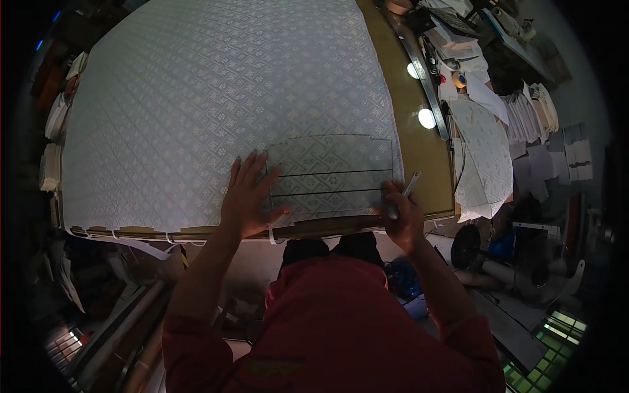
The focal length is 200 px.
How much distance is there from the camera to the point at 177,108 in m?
0.401

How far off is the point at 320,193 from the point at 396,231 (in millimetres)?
174

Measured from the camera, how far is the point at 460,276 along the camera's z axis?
1207 millimetres

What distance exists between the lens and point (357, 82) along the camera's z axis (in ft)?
1.333

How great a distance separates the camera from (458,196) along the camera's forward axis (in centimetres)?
42.5

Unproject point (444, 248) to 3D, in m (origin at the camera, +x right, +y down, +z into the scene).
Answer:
(1.078, 0.461, 1.322)

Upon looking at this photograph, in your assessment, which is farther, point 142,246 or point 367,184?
point 142,246

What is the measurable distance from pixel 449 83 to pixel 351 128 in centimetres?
37.2

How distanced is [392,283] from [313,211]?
3.660 ft

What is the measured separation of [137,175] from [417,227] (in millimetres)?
695

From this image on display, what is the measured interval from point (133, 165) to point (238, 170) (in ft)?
1.185

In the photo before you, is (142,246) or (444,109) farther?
(142,246)

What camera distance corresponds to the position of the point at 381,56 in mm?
460

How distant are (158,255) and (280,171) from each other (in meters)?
1.422

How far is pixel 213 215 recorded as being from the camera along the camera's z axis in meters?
0.402

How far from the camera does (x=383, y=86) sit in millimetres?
404

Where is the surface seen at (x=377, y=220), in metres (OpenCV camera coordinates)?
(0.140, 0.062, 0.408)

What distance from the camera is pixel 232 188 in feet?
1.225

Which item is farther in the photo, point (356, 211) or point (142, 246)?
point (142, 246)

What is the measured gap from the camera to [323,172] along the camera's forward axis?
0.405 meters

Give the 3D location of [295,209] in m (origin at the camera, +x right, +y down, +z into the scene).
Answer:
(-0.032, 0.036, 0.404)
